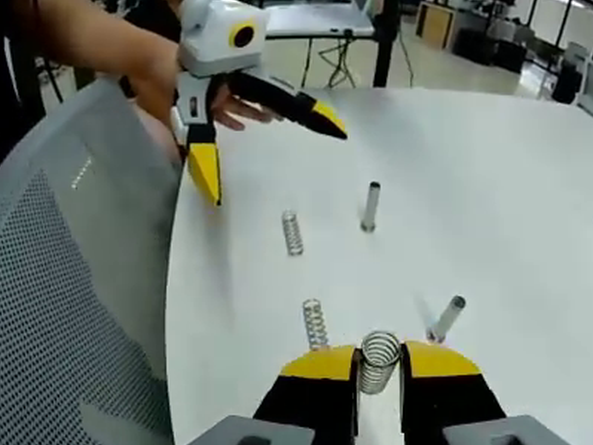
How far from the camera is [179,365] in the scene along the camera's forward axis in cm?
22.9

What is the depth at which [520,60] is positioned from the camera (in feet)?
12.059

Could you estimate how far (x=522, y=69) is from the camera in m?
3.762

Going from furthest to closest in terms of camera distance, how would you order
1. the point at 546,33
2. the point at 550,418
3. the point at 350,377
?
the point at 546,33
the point at 550,418
the point at 350,377

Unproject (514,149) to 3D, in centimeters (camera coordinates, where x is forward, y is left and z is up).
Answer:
(47.5, -40.3, 13.8)

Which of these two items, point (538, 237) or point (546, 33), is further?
point (546, 33)

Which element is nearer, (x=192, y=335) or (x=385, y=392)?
(x=385, y=392)

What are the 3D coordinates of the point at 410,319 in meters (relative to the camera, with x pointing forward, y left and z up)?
(0.253, -0.097, -0.086)

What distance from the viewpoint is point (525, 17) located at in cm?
372.7

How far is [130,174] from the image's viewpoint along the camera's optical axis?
324 mm

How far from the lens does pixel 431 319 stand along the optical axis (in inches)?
9.87

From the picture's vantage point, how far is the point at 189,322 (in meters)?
0.258

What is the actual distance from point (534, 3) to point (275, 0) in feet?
15.645

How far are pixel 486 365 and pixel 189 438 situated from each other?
0.246 m

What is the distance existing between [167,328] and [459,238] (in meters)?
0.316

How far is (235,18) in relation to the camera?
0.732 feet

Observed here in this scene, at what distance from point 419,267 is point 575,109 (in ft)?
3.502

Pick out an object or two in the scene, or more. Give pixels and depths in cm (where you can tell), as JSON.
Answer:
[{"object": "spring", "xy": [379, 347], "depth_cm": 12.0}, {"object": "pin", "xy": [446, 316], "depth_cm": 20.7}, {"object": "white bench", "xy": [580, 244], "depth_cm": 29.6}, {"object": "grey mesh chair", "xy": [45, 287]}]
